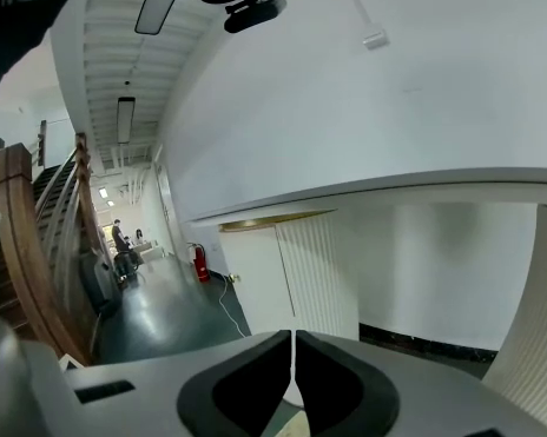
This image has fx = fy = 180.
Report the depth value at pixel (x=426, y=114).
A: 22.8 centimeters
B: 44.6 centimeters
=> B: 44.6 centimeters
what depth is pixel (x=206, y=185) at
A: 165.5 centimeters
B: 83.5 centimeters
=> A: 165.5 centimeters
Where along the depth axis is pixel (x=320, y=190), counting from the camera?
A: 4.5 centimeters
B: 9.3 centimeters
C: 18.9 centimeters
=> C: 18.9 centimeters
